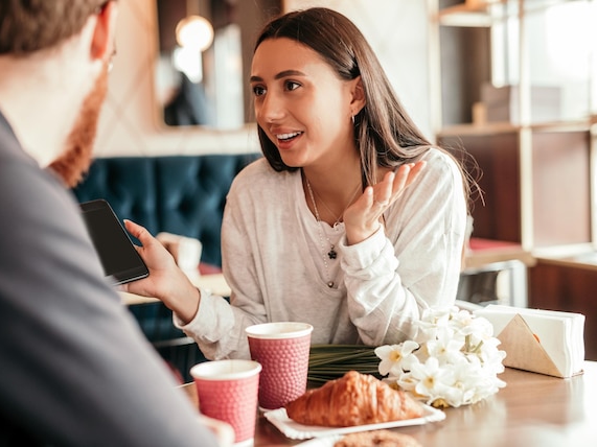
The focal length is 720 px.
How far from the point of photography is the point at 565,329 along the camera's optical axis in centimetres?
116

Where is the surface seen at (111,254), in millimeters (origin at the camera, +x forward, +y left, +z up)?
(1182, 308, -51)

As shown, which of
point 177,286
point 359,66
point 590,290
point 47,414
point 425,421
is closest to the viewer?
point 47,414

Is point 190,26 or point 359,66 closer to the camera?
point 359,66

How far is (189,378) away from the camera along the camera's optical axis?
3185 mm

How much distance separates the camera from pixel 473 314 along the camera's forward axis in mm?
1285

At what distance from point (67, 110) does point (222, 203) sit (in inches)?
109

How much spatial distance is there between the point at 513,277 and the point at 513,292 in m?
0.07

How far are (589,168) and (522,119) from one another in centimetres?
39

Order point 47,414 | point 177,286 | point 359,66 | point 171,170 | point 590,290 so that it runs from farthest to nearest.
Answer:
point 171,170 > point 590,290 > point 359,66 > point 177,286 > point 47,414

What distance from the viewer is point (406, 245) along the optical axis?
1.44m

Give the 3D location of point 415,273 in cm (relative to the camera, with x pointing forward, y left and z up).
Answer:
(143, -23, -10)

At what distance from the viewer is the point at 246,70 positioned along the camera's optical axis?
11.8 feet

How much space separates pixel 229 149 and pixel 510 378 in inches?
103

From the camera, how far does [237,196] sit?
1.66 meters

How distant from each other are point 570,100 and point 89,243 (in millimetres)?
3199

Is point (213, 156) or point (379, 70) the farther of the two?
point (213, 156)

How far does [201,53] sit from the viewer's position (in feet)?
11.6

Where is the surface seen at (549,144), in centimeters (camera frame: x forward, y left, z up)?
(327, -115, 36)

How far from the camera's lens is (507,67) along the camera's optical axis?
12.5 ft

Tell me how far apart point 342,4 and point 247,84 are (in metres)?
0.63

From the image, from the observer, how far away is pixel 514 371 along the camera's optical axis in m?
1.21

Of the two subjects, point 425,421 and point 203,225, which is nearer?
point 425,421
